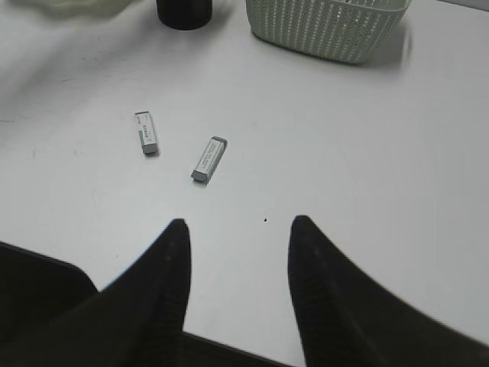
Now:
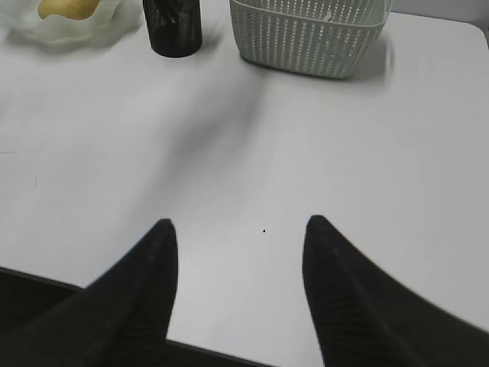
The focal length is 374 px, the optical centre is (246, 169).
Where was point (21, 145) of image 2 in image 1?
[19, 113]
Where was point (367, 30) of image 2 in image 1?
[388, 14]
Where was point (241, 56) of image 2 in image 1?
[252, 33]
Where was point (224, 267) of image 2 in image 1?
[221, 254]
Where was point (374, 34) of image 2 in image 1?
[394, 19]
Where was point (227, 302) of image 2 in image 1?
[222, 291]
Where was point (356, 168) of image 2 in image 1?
[364, 161]
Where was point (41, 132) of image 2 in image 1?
[40, 101]
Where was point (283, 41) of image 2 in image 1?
[298, 20]
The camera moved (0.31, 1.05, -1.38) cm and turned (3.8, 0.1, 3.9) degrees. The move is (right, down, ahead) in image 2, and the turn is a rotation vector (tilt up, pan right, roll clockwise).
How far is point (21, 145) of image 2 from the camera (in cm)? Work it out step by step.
Same point in image 1: (19, 113)
Lens distortion: small
Corrected for the turn = (19, 113) rotated by (-3.8, -0.1, -3.9) degrees = (17, 154)
Parallax in y = 154 - 145 = 9 px, too small to triangulate
Estimated depth ≈ 42.2 cm
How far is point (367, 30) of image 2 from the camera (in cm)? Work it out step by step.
Same point in image 1: (388, 14)
Lens distortion: small
Corrected for the turn = (388, 14) rotated by (-3.8, -0.1, -3.9) degrees = (374, 33)
Parallax in x = 374 - 367 = 7 px, too small to triangulate
Estimated depth ≈ 43.8 cm
